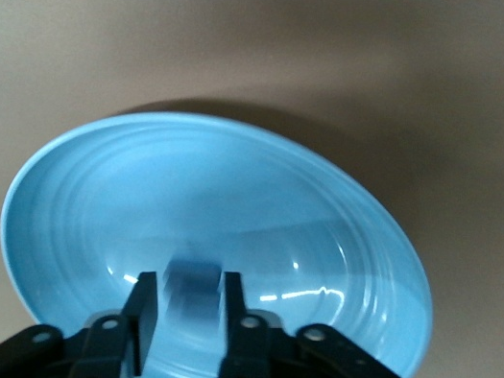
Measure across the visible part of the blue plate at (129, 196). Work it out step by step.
True span ≈ 17.1 cm
Edges: (3, 208), (418, 260)
Apparent span = √((418 - 3)² + (260 - 208)²) = 418 px
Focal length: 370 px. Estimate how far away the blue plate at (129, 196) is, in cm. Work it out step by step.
Depth = focal length × true span / apparent span = 370 × 17.1 / 418 = 15.1 cm
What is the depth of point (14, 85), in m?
0.16
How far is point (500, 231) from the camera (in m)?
0.14
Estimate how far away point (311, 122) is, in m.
0.14
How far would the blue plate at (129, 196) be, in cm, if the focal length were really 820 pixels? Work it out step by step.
Depth = focal length × true span / apparent span = 820 × 17.1 / 418 = 33.5 cm
